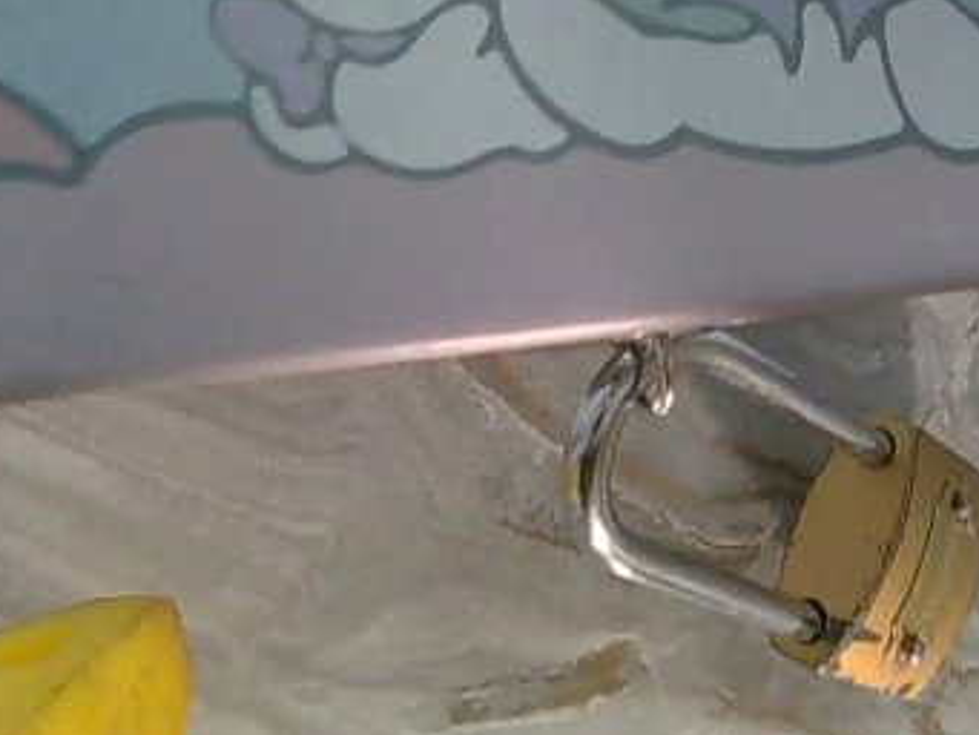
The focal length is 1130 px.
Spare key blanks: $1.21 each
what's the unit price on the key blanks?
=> $1.21
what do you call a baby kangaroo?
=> A joey
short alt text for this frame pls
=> Brass padlock beside a cartoon-printed panel
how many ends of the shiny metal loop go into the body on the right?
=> Two
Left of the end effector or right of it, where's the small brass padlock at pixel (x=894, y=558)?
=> Right, that's it.
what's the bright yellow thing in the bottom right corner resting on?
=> The bright yellow thing is in the bottom left corner, not the bottom right, and I can't tell what it's resting on.
